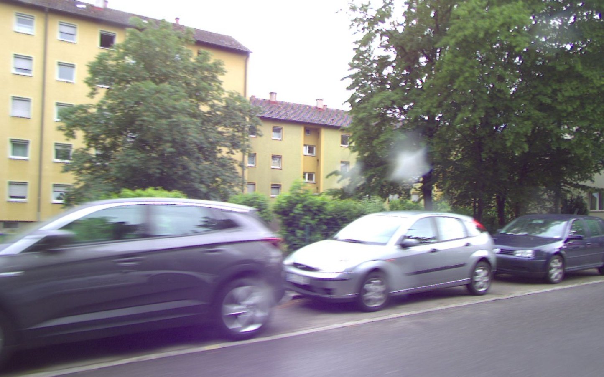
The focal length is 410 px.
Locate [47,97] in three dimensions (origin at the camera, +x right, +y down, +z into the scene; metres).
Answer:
(-17.55, -6.03, 27.38)

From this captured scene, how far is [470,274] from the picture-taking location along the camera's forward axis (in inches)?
297

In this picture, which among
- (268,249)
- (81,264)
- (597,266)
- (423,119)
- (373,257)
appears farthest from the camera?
(423,119)

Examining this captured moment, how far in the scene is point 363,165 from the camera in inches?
818

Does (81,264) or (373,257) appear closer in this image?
(81,264)

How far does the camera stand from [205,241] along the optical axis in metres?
4.47

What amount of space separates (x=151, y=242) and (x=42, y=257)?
3.25ft

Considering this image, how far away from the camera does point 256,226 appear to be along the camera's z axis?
4930 millimetres

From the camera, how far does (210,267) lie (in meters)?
4.48

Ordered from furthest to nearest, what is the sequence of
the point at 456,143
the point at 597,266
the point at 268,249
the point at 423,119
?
the point at 456,143, the point at 423,119, the point at 597,266, the point at 268,249

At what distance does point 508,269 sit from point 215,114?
52.0 feet

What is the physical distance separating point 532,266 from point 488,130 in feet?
40.0

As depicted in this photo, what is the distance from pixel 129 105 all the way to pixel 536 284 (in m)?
16.9

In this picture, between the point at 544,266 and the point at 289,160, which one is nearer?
the point at 544,266

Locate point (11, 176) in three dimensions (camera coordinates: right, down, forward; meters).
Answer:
(-19.32, -0.77, 26.04)

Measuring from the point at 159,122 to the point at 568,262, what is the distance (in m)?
14.1

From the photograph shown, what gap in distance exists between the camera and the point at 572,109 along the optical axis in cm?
1596

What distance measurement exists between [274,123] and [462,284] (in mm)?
34633

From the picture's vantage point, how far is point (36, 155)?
26.8 metres

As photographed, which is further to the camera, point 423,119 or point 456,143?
point 456,143

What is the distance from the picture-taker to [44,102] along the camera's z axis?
27.3m

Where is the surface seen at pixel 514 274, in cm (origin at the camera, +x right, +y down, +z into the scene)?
(487, 192, 981)

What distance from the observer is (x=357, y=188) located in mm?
20316
